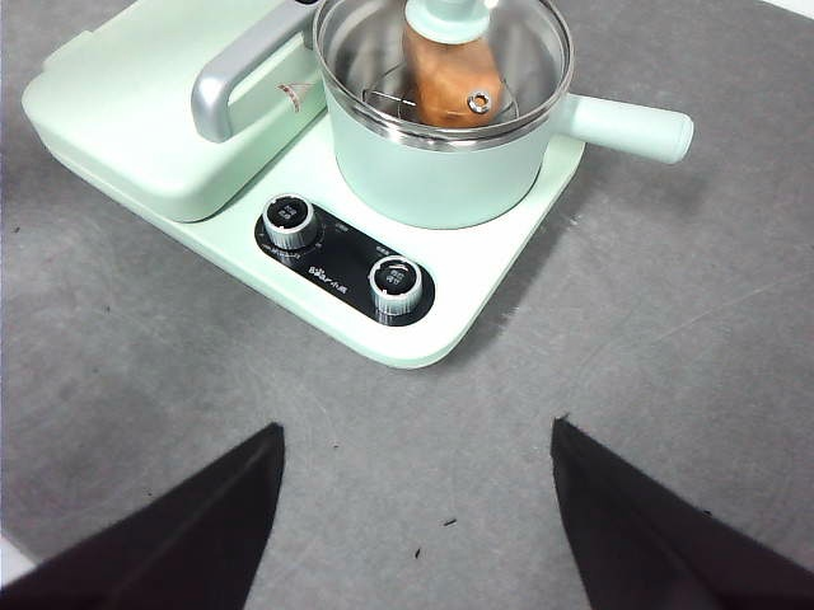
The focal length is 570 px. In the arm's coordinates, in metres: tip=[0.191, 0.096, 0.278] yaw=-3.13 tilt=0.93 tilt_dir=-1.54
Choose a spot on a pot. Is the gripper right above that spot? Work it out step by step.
Pot: at (430, 177)
Where the gripper would land: (422, 583)
Offset right in the image: about 0.004 m
Offset up in the image: about 0.208 m
Image right, in the arm's axes = (cos(yaw), sin(yaw)) = (cos(-3.13), sin(-3.13)) = (-1.000, -0.012)
Image up, in the arm's axes = (-sin(yaw), cos(yaw)) = (0.012, -1.000)
Move = offset right * image right + offset up * image up = 0.004 * (-1.000, -0.012) + 0.208 * (0.012, -1.000) = (-0.002, -0.208) m
New position = tip + move = (0.191, 0.096) + (-0.002, -0.208) = (0.189, -0.112) m
Length of the move = sqrt((-0.002)^2 + (-0.208)^2) = 0.208 m
Lined up (within 0.02 m)? 0.208 >= 0.02, so no
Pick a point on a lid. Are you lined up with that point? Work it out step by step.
Lid: at (439, 75)
Where the gripper would land: (422, 583)
Offset right in the image: about 0.009 m
Offset up in the image: about 0.264 m
Image right, in the arm's axes = (cos(yaw), sin(yaw)) = (cos(-3.13), sin(-3.13)) = (-1.000, -0.012)
Image up, in the arm's axes = (-sin(yaw), cos(yaw)) = (0.012, -1.000)
Move = offset right * image right + offset up * image up = 0.009 * (-1.000, -0.012) + 0.264 * (0.012, -1.000) = (-0.006, -0.264) m
New position = tip + move = (0.191, 0.096) + (-0.006, -0.264) = (0.185, -0.168) m
Length of the move = sqrt((-0.006)^2 + (-0.264)^2) = 0.264 m
Lined up (within 0.02 m)? 0.264 >= 0.02, so no
